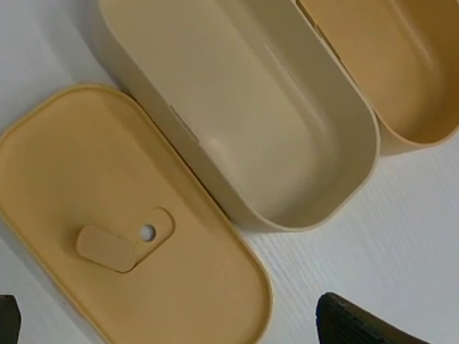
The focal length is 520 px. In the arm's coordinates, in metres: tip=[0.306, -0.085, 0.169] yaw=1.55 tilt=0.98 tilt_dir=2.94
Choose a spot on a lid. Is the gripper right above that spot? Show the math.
Lid: at (89, 183)
Spot straight below the gripper: (97, 298)
Error right in the image ≈ -0.005 m
Error up in the image ≈ 0.064 m
Image right, in the arm's axes = (cos(yaw), sin(yaw)) = (cos(1.55), sin(1.55)) = (0.021, 1.000)
Image up, in the arm's axes = (-sin(yaw), cos(yaw)) = (-1.000, 0.021)
Move = error right × image right + error up × image up = -0.005 × (0.021, 1.000) + 0.064 × (-1.000, 0.021) = (-0.064, -0.004) m
New position = tip + move = (0.306, -0.085) + (-0.064, -0.004) = (0.242, -0.089) m
Length of the move = √((-0.064)² + (-0.004)²) = 0.064 m
Lined up (within 0.02 m)? 0.064 ≥ 0.02, so no
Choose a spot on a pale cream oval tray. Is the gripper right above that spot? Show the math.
Pale cream oval tray: at (207, 37)
Spot straight below the gripper: (97, 298)
Error right in the image ≈ 0.066 m
Error up in the image ≈ 0.158 m
Image right, in the arm's axes = (cos(yaw), sin(yaw)) = (cos(1.55), sin(1.55)) = (0.021, 1.000)
Image up, in the arm's axes = (-sin(yaw), cos(yaw)) = (-1.000, 0.021)
Move = error right × image right + error up × image up = 0.066 × (0.021, 1.000) + 0.158 × (-1.000, 0.021) = (-0.157, 0.069) m
New position = tip + move = (0.306, -0.085) + (-0.157, 0.069) = (0.149, -0.016) m
Length of the move = √((-0.157)² + 0.069²) = 0.171 m
Lined up (within 0.02 m)? 0.171 ≥ 0.02, so no
